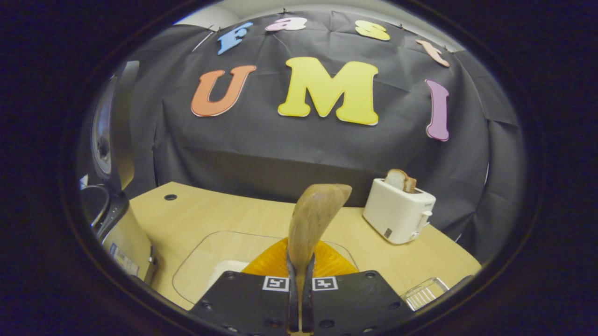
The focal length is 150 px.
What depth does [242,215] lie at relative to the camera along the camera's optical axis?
16.14 inches

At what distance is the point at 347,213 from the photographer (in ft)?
1.72

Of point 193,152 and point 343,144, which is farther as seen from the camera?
point 193,152

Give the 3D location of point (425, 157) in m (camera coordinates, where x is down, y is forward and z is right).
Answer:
(-0.109, 0.443, 0.513)

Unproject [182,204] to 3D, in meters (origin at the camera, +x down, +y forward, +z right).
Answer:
(0.083, 0.405, -0.377)

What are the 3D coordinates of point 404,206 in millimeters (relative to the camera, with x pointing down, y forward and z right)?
(71, 321, 279)

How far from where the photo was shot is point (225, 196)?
532 millimetres

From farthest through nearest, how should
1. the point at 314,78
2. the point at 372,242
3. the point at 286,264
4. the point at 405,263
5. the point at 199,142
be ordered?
1. the point at 199,142
2. the point at 314,78
3. the point at 372,242
4. the point at 405,263
5. the point at 286,264

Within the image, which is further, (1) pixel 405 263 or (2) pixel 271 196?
(2) pixel 271 196

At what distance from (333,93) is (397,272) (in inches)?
24.89

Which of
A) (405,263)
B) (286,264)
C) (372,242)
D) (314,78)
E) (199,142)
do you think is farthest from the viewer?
(199,142)

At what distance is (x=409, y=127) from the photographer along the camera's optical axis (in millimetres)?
418

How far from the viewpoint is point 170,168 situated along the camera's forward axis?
65.3cm

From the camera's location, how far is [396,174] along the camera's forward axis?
40.7 cm

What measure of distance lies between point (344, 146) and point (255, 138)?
32.5cm

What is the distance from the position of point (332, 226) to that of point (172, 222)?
45.9 centimetres

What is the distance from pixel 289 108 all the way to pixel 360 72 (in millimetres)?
335

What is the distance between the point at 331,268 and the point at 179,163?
87.8 cm

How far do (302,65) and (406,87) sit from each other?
42.8cm

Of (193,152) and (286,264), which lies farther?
(193,152)

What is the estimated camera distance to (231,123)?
1.807 ft

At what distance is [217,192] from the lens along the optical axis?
0.55 m

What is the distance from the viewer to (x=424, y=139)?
0.42m
